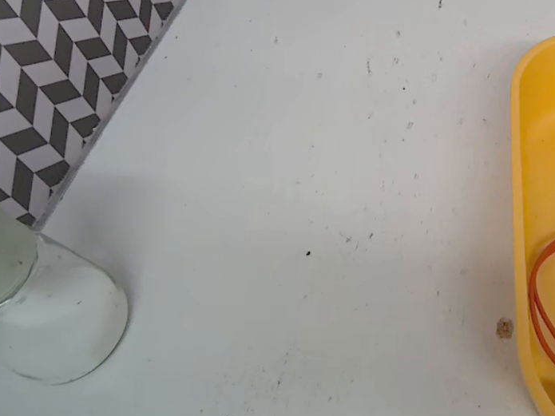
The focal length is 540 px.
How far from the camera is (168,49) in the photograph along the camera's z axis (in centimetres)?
51.0

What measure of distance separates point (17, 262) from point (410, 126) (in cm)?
24.8

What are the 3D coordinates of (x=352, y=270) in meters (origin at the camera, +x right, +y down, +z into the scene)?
(0.050, 0.037, 0.339)

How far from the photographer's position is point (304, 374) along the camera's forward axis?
0.32 meters

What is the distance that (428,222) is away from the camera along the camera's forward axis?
1.122 ft

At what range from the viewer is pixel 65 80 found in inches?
20.73

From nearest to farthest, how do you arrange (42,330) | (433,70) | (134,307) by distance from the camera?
(42,330) < (134,307) < (433,70)

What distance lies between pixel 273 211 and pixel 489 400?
179mm

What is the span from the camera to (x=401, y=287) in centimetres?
32.4

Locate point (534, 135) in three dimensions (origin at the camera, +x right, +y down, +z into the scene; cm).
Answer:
(18.5, -4.8, 35.0)

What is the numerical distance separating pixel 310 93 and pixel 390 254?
0.15 metres

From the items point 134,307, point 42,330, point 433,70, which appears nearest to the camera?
point 42,330

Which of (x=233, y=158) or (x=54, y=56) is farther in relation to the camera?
(x=54, y=56)

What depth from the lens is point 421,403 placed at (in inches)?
11.29

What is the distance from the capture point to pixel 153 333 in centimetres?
35.9

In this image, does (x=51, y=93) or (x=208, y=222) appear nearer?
(x=208, y=222)

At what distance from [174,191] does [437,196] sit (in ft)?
0.61

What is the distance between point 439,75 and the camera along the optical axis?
1.348 feet

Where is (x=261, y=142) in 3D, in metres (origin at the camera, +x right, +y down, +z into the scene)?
(-0.006, -0.045, 0.417)

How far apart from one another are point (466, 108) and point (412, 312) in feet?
0.53

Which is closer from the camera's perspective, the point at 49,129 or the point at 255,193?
the point at 255,193

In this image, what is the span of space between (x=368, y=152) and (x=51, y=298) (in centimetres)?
20.5

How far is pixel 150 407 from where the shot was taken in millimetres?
336
